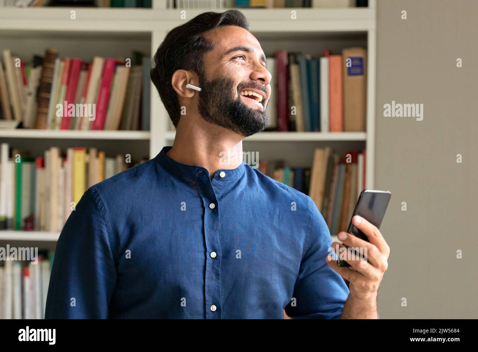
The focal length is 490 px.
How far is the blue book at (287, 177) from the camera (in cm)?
206.1
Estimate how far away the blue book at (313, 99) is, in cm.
200.8
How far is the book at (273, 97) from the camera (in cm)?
203.3
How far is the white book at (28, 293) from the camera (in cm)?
201.2
